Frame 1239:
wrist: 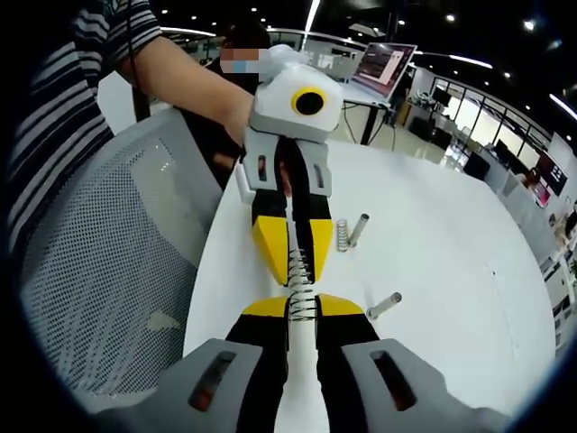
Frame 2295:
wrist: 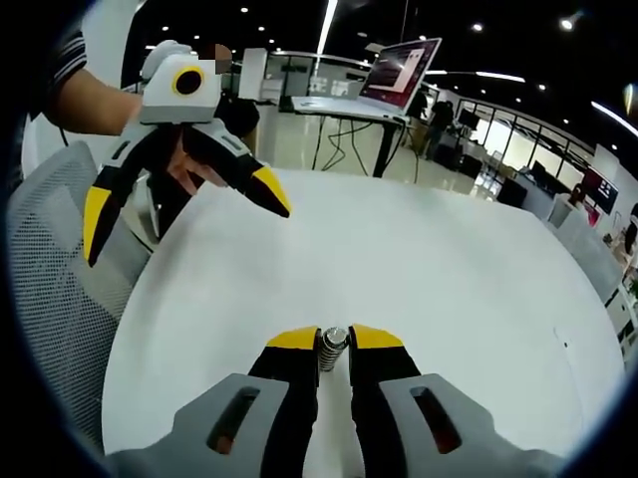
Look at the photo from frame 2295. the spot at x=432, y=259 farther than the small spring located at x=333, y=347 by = 6.2 in
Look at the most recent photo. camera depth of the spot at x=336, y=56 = 150.3 in
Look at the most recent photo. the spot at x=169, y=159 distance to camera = 6.3 in
